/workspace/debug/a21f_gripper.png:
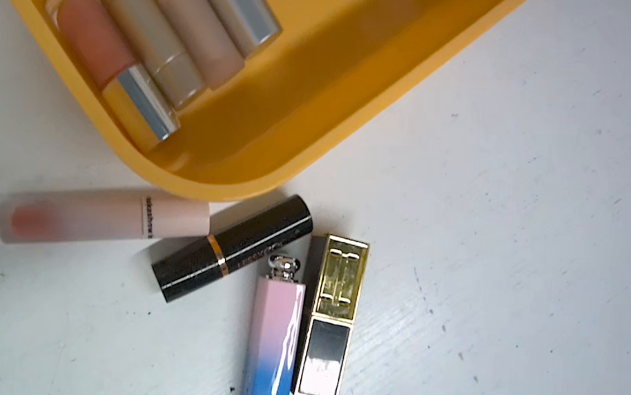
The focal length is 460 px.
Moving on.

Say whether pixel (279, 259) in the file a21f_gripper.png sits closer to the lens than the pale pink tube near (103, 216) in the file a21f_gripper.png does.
no
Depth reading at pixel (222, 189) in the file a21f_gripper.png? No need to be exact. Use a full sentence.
Pixel (222, 189) in the file a21f_gripper.png lies at roughly 16 centimeters from the camera.
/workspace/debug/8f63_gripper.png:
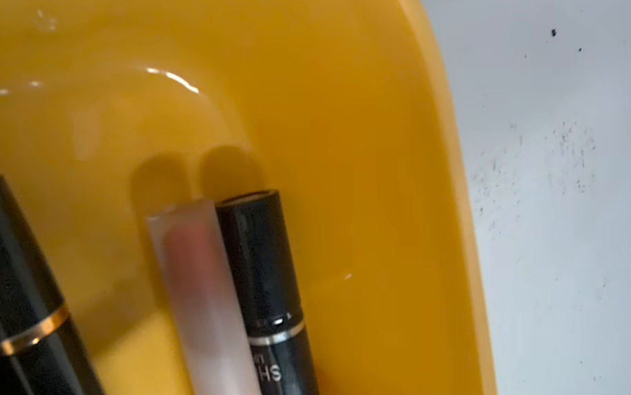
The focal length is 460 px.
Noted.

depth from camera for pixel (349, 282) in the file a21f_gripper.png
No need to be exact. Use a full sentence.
Along the camera's viewing axis, pixel (349, 282) in the file a21f_gripper.png is 23 centimeters out.
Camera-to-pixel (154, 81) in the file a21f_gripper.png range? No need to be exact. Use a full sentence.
In camera coordinates, pixel (154, 81) in the file a21f_gripper.png has a depth of 20 centimeters.
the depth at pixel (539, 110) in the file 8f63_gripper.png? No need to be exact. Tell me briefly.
Pixel (539, 110) in the file 8f63_gripper.png sits 29 centimeters from the camera.
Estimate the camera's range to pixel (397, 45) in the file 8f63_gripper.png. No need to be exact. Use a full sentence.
Relative to the camera, pixel (397, 45) in the file 8f63_gripper.png sits at a depth of 10 centimeters.
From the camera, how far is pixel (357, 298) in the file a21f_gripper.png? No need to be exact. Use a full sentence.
Pixel (357, 298) in the file a21f_gripper.png is at a depth of 23 centimeters.
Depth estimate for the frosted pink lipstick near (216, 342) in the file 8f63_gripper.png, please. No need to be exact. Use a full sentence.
The camera sees the frosted pink lipstick near (216, 342) in the file 8f63_gripper.png at a depth of 12 centimeters.
